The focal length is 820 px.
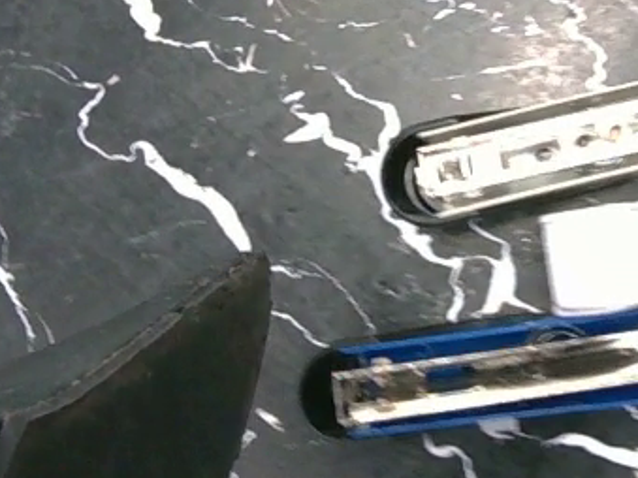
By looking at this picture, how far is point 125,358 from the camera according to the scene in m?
0.102

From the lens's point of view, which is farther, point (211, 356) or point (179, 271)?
point (179, 271)

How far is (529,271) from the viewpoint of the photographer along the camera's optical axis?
22.6 cm

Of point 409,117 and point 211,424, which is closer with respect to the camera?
point 211,424

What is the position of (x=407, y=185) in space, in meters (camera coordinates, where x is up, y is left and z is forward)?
(0.015, -0.025, 0.228)

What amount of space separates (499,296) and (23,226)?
146mm

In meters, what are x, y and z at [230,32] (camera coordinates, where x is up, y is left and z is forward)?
(0.062, 0.025, 0.251)

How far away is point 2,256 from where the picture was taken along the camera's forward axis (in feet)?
0.892

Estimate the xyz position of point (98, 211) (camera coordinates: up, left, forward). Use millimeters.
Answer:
(9, 64, 263)

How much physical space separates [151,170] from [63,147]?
0.029 m

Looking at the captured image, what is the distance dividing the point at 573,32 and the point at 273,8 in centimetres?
8.9

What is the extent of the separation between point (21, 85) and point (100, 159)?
0.114 feet

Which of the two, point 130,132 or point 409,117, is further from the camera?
point 130,132

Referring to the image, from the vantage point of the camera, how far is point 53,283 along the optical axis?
0.267m

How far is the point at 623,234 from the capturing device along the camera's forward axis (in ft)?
0.611

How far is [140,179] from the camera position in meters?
0.259

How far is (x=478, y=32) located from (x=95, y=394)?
170mm

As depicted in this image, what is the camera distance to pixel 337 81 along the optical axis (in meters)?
0.242

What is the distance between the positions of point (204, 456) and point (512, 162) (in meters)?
0.113

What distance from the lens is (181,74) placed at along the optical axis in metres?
0.255

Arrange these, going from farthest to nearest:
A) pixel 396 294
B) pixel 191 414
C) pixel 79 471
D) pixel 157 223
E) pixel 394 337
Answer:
pixel 157 223, pixel 396 294, pixel 394 337, pixel 191 414, pixel 79 471

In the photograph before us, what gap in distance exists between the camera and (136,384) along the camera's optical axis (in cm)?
10.3

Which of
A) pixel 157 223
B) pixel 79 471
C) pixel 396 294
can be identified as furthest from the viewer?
pixel 157 223
